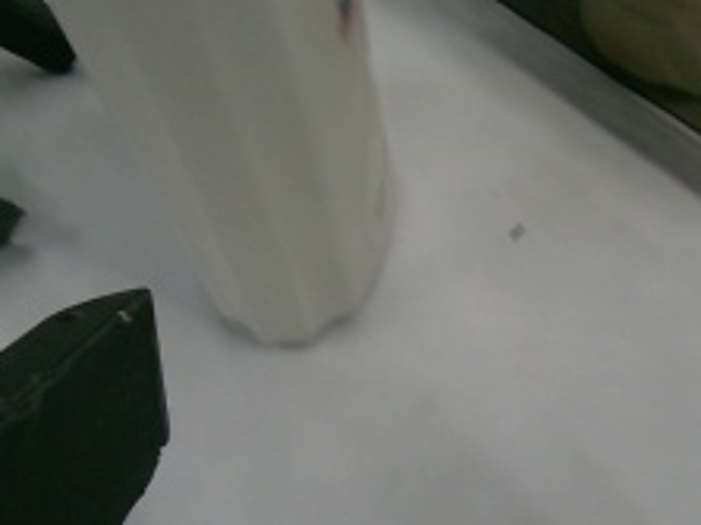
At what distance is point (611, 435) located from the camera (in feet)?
0.566

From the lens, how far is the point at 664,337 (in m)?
0.185

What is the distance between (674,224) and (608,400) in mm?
65

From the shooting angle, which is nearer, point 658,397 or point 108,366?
point 108,366

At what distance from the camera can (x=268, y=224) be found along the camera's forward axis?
16.2cm

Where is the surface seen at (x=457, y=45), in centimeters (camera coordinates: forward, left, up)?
(26.4, -4.2, 8.4)

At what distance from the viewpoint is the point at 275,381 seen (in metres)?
0.196

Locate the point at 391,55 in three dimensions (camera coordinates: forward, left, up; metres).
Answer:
(0.265, -0.016, 0.080)

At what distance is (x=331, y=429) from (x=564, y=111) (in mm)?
138

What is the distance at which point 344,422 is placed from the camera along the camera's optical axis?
18.6cm

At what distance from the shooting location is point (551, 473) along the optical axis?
0.557ft

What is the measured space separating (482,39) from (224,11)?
16.7 cm

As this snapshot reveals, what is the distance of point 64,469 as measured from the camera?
0.070 meters

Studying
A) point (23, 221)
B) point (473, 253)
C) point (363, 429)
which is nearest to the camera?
point (363, 429)

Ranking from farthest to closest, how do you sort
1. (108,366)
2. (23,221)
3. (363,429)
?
1. (23,221)
2. (363,429)
3. (108,366)

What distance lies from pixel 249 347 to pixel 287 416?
25 millimetres

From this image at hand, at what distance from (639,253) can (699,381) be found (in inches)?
1.73

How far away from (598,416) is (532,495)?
2.8cm

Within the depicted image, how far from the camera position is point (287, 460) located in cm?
18.3

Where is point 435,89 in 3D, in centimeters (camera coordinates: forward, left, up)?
(25.2, -3.2, 6.4)

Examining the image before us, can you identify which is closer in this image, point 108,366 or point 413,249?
point 108,366

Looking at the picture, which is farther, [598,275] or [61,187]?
[61,187]

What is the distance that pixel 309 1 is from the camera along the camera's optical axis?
0.441 feet
